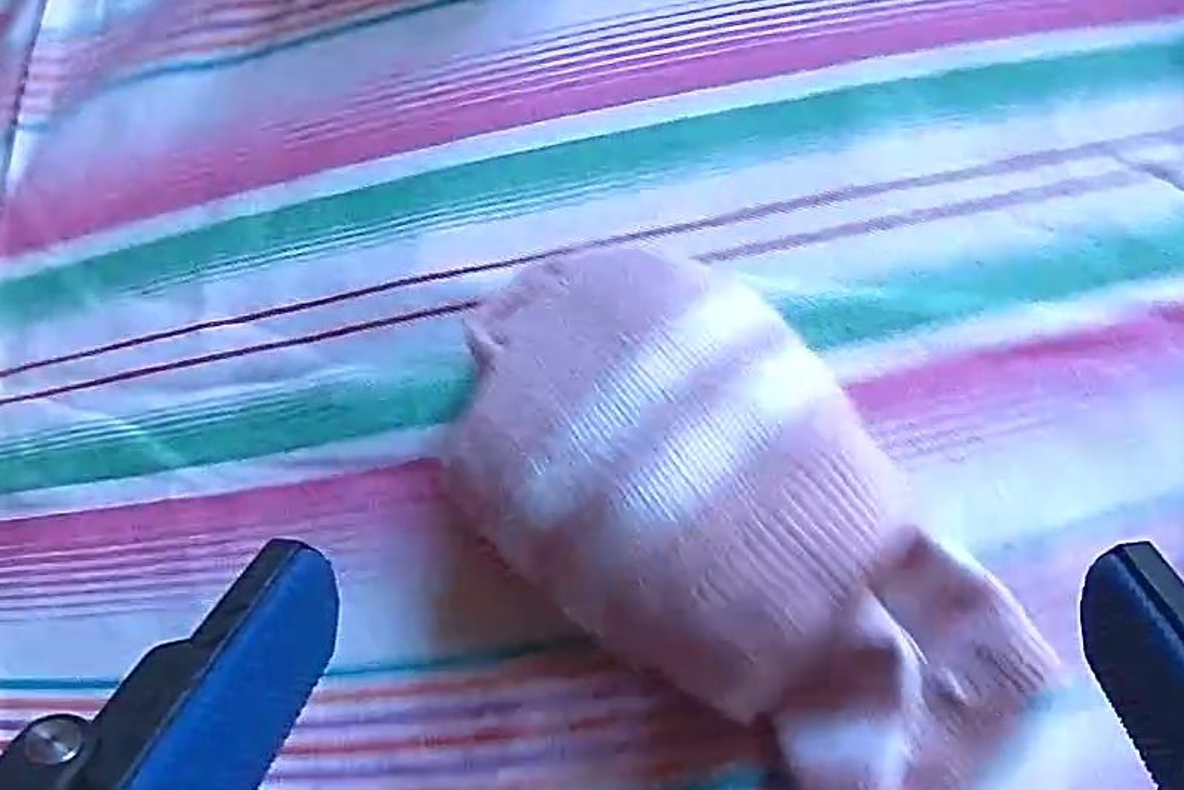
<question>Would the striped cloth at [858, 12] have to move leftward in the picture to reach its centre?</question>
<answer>yes</answer>
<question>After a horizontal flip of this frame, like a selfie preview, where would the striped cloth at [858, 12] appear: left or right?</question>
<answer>left</answer>
